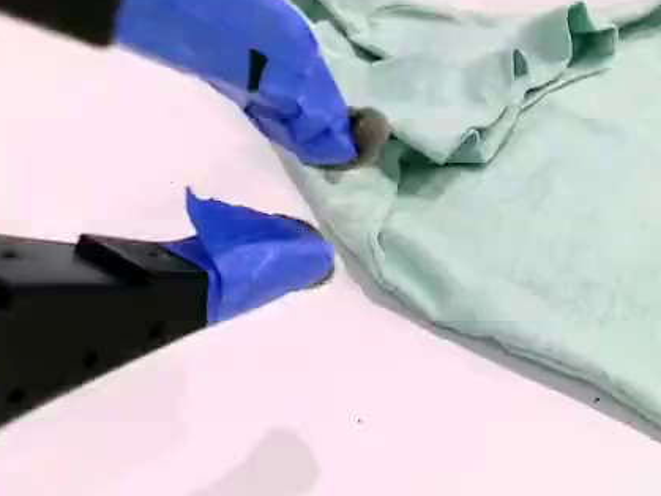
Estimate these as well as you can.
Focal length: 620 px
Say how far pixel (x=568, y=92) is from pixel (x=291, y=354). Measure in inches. 8.4
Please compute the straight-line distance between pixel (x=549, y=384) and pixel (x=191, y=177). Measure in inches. 8.2
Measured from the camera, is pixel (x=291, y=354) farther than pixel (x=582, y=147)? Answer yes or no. no
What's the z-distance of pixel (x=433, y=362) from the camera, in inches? 9.0
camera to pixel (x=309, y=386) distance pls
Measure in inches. 8.9
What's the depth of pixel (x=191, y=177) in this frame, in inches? 13.1
